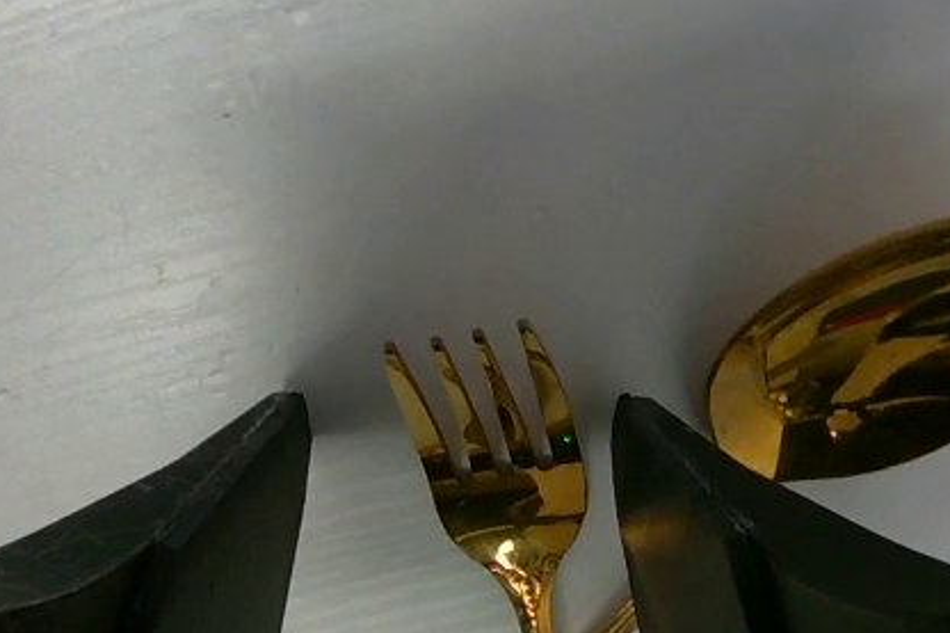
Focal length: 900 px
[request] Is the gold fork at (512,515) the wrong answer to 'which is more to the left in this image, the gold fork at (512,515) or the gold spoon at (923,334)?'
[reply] no
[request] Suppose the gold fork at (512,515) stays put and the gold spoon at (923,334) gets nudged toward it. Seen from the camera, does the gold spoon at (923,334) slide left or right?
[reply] left
